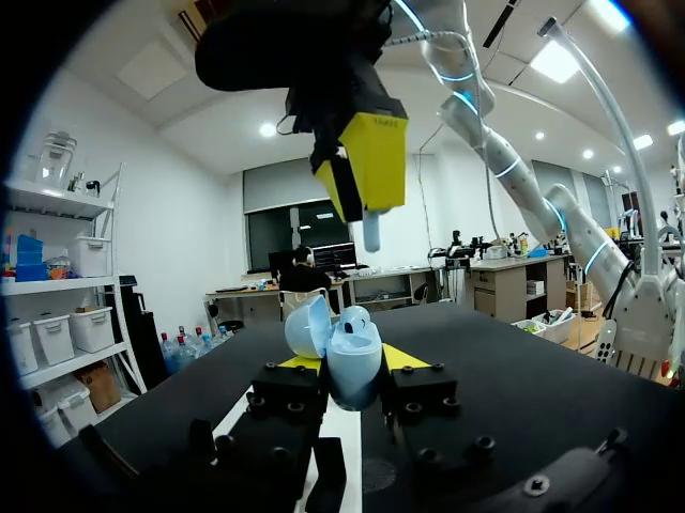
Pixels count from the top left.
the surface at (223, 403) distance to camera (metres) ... 0.22
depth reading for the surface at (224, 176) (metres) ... 2.85
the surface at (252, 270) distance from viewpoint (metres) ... 2.92
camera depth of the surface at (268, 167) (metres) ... 2.96
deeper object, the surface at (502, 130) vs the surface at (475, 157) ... surface at (475, 157)
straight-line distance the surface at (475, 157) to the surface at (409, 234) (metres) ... 1.54
